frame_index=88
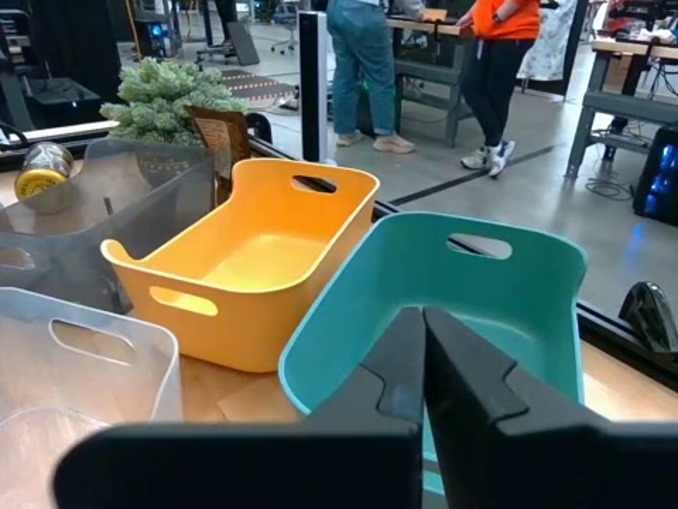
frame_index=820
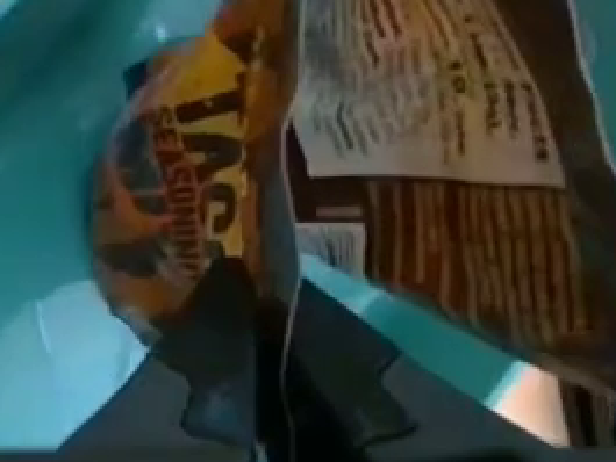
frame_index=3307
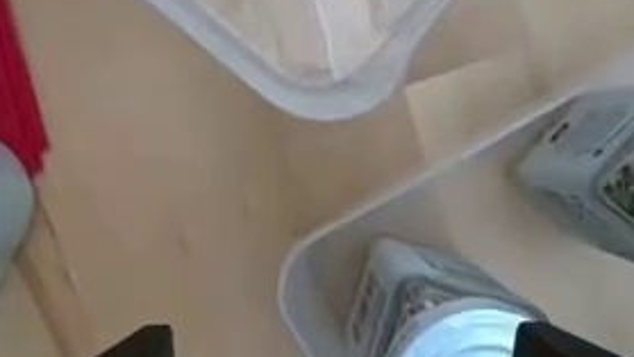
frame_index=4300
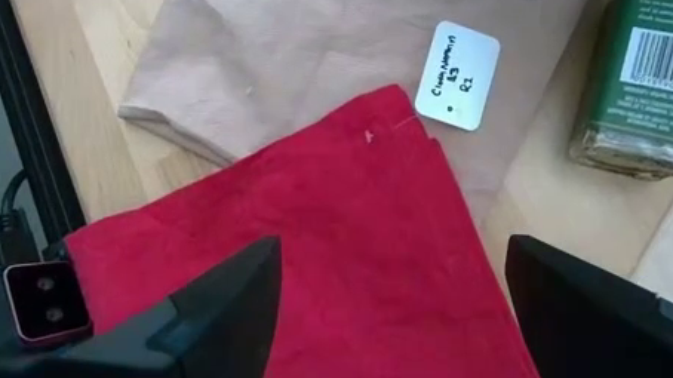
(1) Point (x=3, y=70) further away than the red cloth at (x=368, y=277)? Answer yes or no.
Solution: yes
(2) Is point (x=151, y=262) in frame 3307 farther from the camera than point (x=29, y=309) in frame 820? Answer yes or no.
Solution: yes
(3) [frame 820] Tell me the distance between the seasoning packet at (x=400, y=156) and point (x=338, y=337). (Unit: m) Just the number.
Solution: 0.07
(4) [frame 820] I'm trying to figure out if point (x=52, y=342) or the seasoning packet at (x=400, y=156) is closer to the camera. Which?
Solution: seasoning packet at (x=400, y=156)
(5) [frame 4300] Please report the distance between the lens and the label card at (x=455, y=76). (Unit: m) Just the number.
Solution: 0.24
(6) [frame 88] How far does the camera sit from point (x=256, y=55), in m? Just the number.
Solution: 5.01
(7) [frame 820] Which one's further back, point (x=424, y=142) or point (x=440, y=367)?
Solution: point (x=440, y=367)
